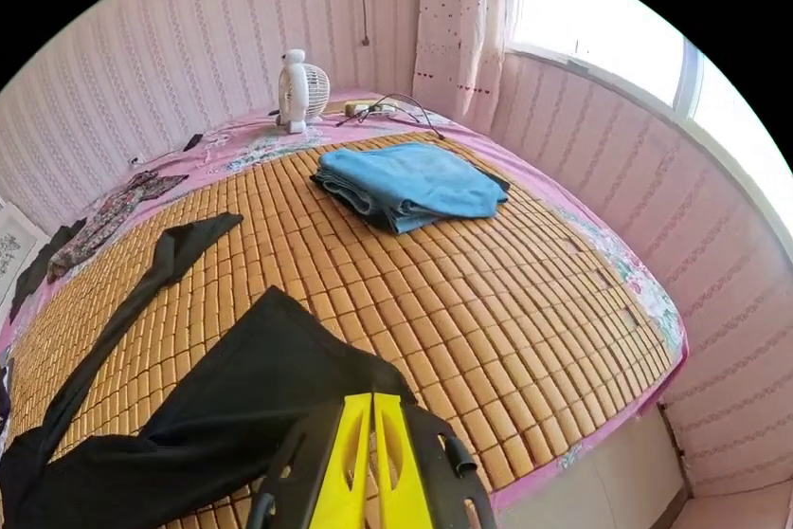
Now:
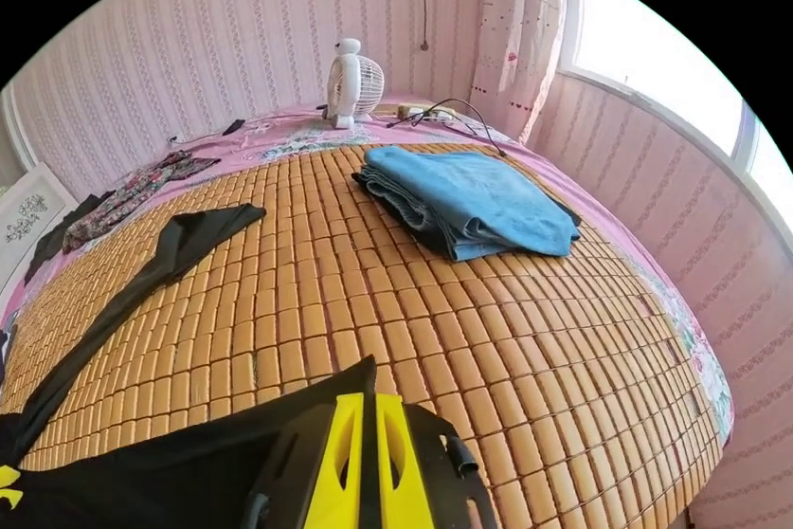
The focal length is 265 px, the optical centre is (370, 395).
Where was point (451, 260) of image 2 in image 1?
[394, 233]
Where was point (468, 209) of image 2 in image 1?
[401, 193]
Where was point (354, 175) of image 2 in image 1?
[312, 177]
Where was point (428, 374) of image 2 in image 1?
[383, 313]
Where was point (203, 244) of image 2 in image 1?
[194, 249]
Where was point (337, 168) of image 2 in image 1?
[297, 171]
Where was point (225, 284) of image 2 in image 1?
[220, 278]
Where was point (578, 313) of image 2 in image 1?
[504, 257]
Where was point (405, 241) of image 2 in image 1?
[358, 225]
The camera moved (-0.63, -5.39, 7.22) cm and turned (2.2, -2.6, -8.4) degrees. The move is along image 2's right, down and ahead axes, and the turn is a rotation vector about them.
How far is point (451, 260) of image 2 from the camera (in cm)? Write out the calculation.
In image 1: (394, 233)
Lens distortion: too large to triangulate
Depth by eye ~ 24.5 cm
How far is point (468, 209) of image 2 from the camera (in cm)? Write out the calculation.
In image 1: (401, 193)
Lens distortion: too large to triangulate
Depth by eye ~ 19.5 cm
